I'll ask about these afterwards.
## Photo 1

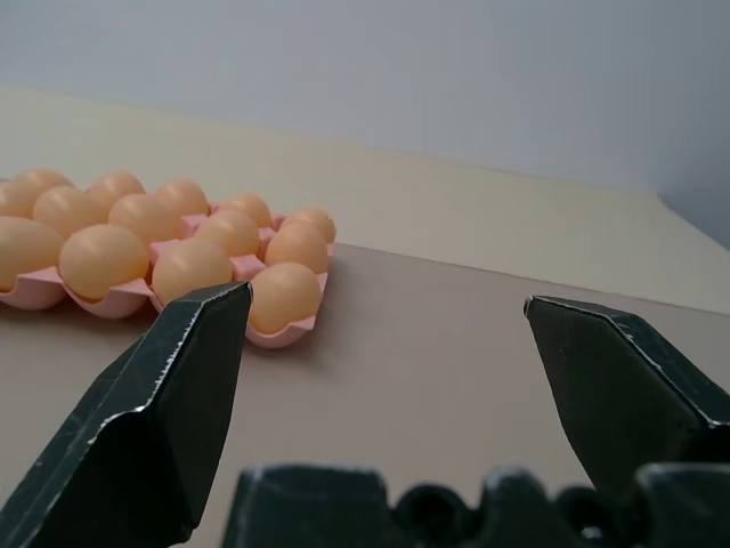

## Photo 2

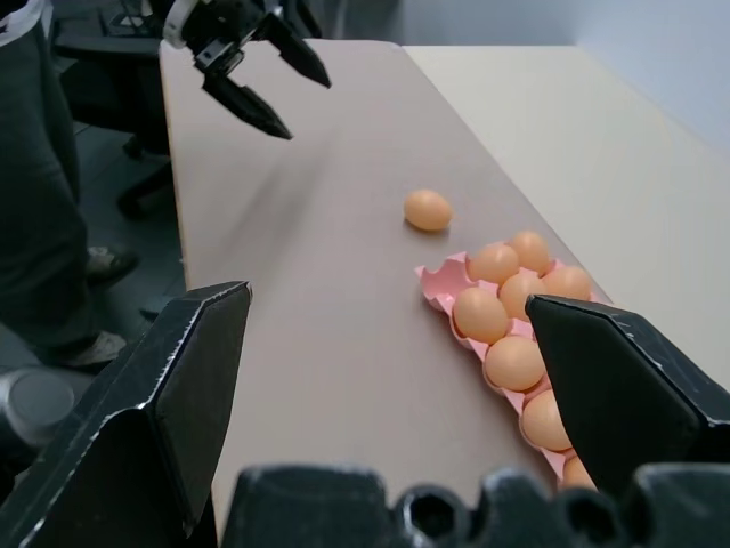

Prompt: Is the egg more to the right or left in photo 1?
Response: left

